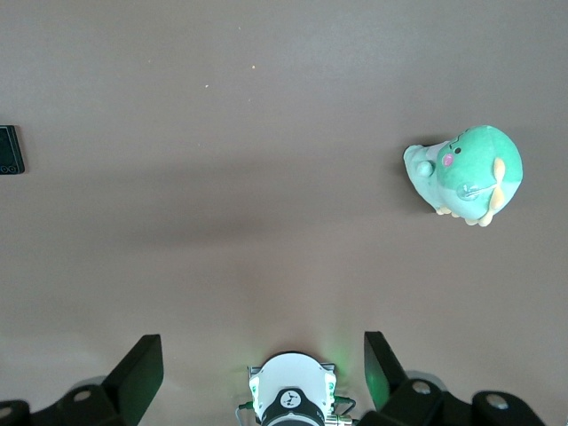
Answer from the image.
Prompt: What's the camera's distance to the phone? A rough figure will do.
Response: Approx. 0.59 meters.

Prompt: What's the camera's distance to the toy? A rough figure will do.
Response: Approx. 0.44 meters.

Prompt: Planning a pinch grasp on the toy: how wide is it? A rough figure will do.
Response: Approx. 0.16 meters.

